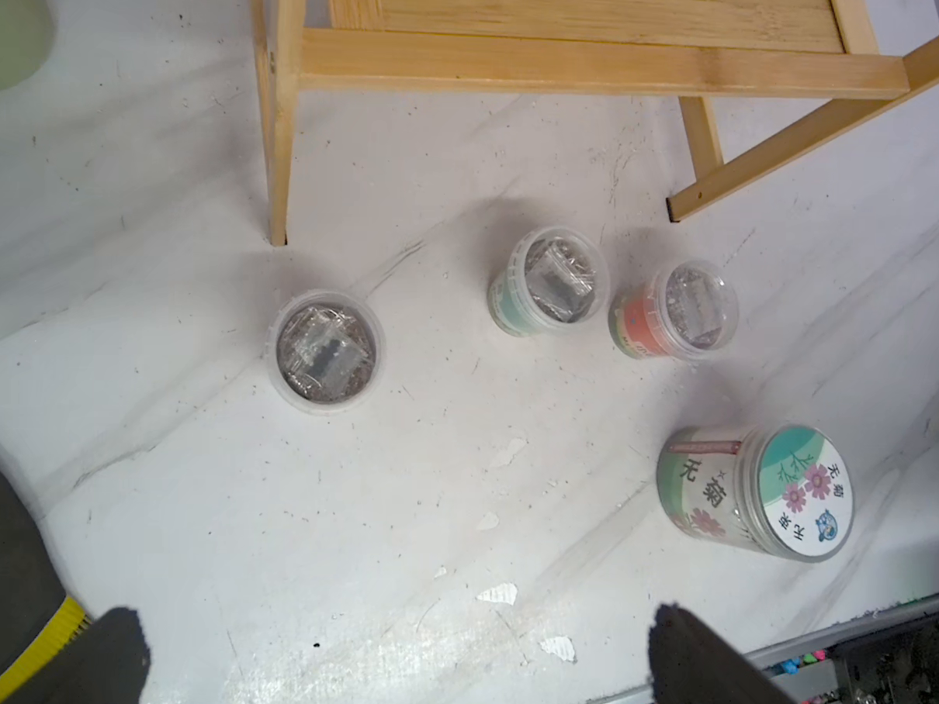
Operator: For a two-finger grasp, how wide is the seed container?
Robot: ~7.8 centimeters
Operator: What's the distance from my viewpoint to the seed container?
Robot: ~32.9 centimeters
